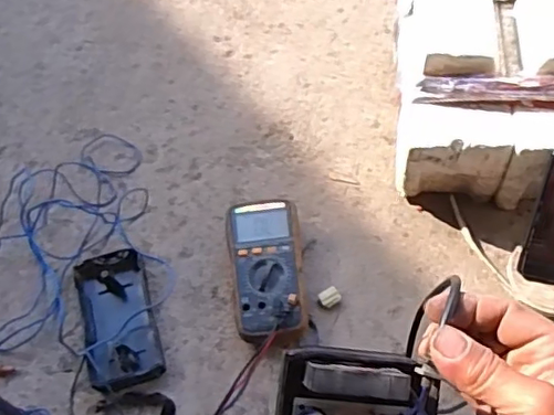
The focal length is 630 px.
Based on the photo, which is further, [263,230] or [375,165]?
[375,165]

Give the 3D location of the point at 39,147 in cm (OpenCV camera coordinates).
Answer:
(-33.6, -8.3, 94.6)

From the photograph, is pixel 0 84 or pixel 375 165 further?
pixel 0 84

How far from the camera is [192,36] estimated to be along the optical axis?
1032 millimetres

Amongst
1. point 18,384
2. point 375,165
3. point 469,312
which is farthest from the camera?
point 375,165

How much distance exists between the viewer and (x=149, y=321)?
775mm

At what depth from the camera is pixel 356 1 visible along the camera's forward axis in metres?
1.05

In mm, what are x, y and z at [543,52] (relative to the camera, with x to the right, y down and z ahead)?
(333, -192, 767)

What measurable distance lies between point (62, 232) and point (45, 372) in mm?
201

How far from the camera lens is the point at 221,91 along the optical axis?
0.97m

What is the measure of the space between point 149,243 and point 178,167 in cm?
12.7

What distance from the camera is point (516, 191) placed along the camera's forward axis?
2.588 ft

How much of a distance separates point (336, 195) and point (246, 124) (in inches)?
7.07

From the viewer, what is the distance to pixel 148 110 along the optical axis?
955mm

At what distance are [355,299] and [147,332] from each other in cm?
25.9

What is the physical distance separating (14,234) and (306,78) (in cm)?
46.7

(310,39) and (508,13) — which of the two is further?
(310,39)

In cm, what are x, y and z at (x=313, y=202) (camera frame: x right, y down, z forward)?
(5.3, -0.5, 85.6)

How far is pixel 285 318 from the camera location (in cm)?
72.4

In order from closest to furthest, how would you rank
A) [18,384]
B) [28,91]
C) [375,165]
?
[18,384] < [375,165] < [28,91]

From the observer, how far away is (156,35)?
103.8 cm

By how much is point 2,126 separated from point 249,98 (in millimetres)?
358

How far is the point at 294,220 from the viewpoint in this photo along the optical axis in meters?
0.80
